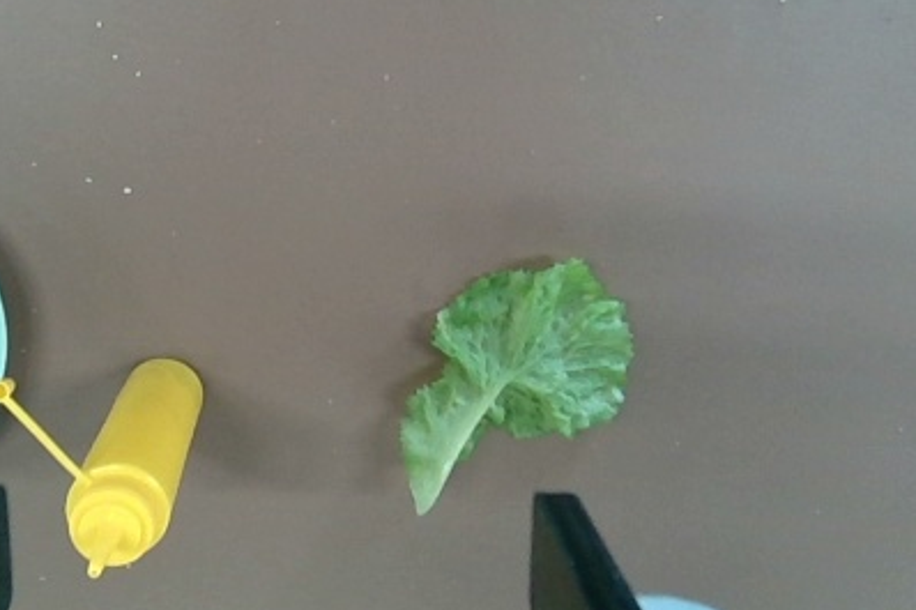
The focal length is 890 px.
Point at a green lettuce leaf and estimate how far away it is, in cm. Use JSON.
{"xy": [539, 344], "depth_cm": 52.5}
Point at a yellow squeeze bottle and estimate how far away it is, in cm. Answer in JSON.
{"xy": [118, 505], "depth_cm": 39.0}
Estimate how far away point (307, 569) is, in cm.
56.4
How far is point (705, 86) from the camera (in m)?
0.515
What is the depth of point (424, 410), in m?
0.526
